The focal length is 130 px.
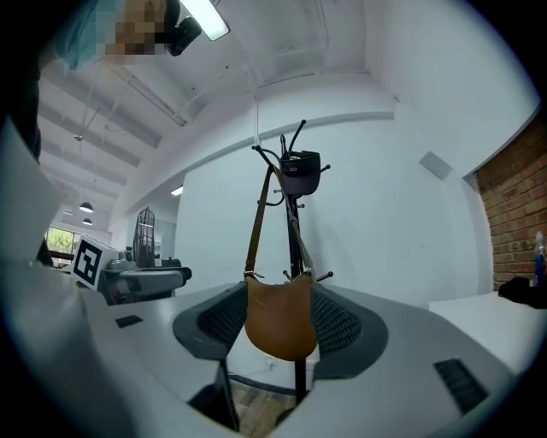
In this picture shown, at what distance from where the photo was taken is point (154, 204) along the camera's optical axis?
2027mm

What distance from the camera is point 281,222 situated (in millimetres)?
851

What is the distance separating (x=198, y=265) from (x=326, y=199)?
3.791 ft

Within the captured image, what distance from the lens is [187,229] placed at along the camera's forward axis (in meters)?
1.155

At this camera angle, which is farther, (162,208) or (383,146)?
(162,208)

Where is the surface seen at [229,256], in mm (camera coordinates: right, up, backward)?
(-338, -286, -922)

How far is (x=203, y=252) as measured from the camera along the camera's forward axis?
3.334 ft

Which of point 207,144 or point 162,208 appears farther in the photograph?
point 162,208

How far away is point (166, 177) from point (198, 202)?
3.367 ft

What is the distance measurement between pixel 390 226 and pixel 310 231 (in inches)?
19.52

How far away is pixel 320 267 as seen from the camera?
70.8cm

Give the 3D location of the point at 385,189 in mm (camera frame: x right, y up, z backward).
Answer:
(714, 186, -675)

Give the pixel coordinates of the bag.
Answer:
[277,321]

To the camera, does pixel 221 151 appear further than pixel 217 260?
Yes

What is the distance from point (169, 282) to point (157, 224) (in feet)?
11.967

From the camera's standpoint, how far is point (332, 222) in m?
0.747

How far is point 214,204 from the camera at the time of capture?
1.100 metres

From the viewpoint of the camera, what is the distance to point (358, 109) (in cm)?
81.4
